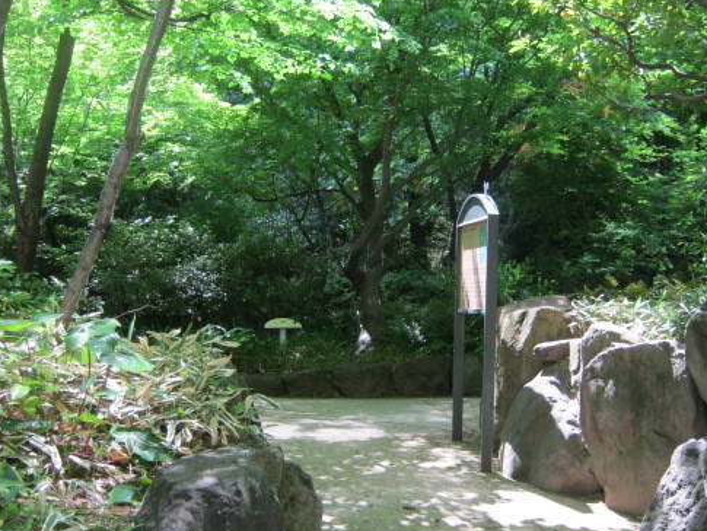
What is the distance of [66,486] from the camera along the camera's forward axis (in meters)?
2.71

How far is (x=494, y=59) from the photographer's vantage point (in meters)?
10.8

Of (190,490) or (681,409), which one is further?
(681,409)

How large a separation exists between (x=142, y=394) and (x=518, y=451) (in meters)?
3.36

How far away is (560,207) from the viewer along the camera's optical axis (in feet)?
43.6

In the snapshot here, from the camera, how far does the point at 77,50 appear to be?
11.1m

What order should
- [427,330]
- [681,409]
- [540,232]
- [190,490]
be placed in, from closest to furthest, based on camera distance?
1. [190,490]
2. [681,409]
3. [427,330]
4. [540,232]

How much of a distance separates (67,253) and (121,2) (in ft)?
23.1

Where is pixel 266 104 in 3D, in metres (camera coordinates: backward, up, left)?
(-11.22, 2.22, 1.20)

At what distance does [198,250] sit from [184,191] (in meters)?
3.06

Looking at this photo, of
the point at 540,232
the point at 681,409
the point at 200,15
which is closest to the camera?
the point at 681,409

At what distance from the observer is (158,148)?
14091 mm

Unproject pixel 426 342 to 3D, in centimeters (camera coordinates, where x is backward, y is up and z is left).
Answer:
(-1142, -108, -103)

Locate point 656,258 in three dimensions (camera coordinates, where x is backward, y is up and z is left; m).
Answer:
(-12.71, 0.10, -4.82)

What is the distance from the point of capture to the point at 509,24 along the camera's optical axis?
1081 centimetres

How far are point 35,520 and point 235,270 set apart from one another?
9763 mm

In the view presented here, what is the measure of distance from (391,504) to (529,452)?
1262 millimetres

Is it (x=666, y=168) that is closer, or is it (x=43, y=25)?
(x=43, y=25)

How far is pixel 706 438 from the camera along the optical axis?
4467 millimetres

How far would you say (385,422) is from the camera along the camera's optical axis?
8289mm

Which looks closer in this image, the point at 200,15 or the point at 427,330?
the point at 200,15

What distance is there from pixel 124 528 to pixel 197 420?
2.97 ft

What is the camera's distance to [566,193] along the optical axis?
13268 millimetres
